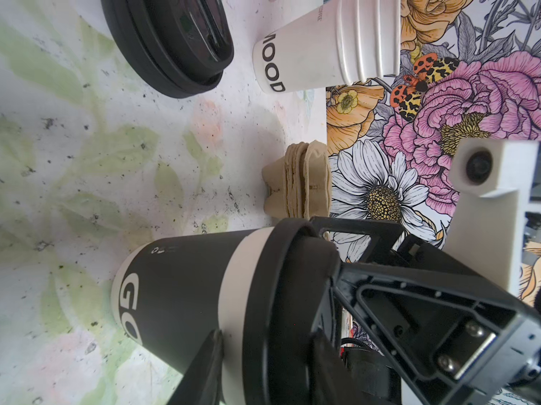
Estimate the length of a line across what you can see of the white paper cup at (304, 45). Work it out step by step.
Real size ~ 16.0 cm
Endpoints: (253, 52), (399, 35)
Apparent size = sqrt((399 - 253)**2 + (52 - 35)**2) = 147 px
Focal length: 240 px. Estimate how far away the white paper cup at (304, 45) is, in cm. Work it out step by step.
Depth = focal length * real size / apparent size = 240 * 16.0 / 147 = 26.1 cm
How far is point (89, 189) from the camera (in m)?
0.138
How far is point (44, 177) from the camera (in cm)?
12.0
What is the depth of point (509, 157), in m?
0.129
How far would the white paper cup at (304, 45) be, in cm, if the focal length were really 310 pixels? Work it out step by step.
Depth = focal length * real size / apparent size = 310 * 16.0 / 147 = 33.7 cm
